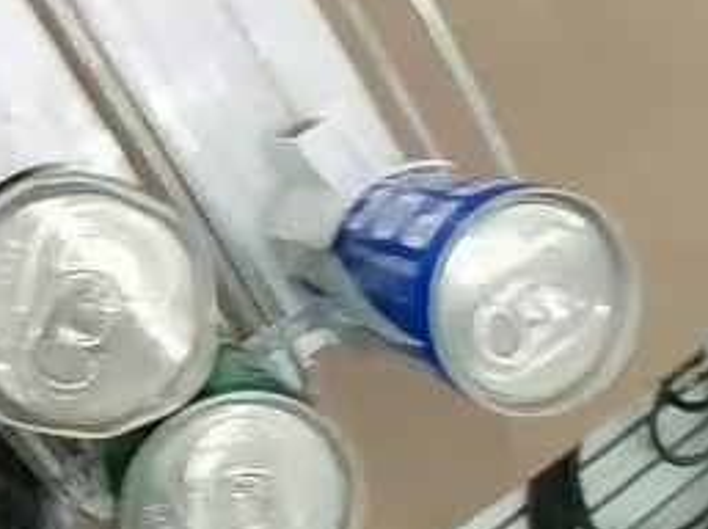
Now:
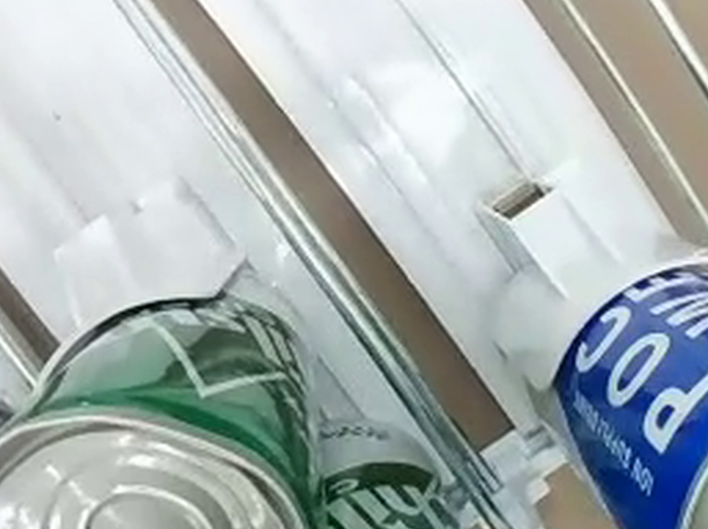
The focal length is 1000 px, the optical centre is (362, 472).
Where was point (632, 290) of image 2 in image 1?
[386, 180]
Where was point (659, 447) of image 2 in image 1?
[415, 246]
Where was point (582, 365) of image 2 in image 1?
[354, 226]
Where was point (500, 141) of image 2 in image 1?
[281, 93]
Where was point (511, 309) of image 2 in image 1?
[288, 211]
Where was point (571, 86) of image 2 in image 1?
[339, 54]
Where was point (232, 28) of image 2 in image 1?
out of view
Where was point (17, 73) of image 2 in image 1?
out of view
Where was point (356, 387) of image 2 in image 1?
hidden
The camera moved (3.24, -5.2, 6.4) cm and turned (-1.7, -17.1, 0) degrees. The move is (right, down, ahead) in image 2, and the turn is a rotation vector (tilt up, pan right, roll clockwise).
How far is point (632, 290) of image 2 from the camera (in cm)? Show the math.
Same point in image 1: (386, 180)
Lens distortion: too large to triangulate
Depth by eye ≈ 18.4 cm
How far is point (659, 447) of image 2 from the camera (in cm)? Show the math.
Same point in image 1: (415, 246)
Lens distortion: too large to triangulate
Depth by eye ≈ 13.8 cm
